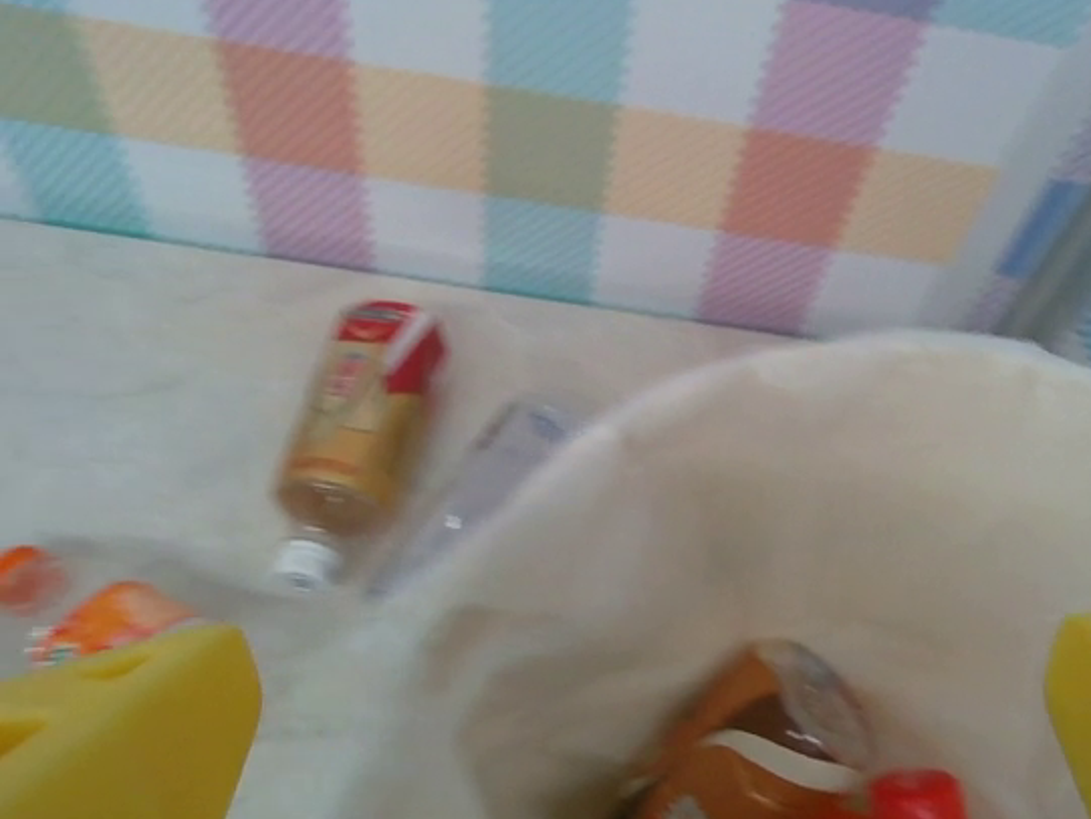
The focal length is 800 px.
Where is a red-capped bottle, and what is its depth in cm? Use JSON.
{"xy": [916, 807], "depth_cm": 25.1}
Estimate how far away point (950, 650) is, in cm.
28.5
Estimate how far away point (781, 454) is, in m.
0.217
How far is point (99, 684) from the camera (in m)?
0.075
